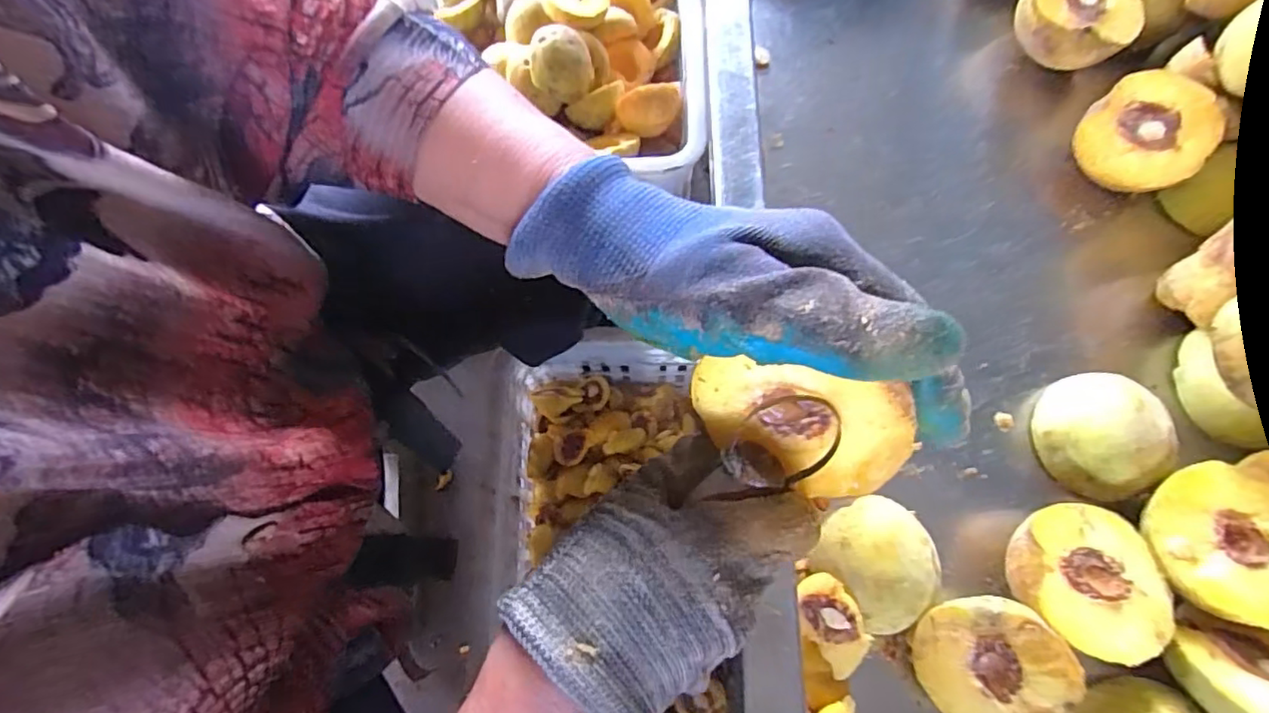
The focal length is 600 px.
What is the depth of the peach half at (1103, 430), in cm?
31.7
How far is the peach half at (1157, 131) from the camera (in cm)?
36.6
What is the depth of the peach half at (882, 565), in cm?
30.1
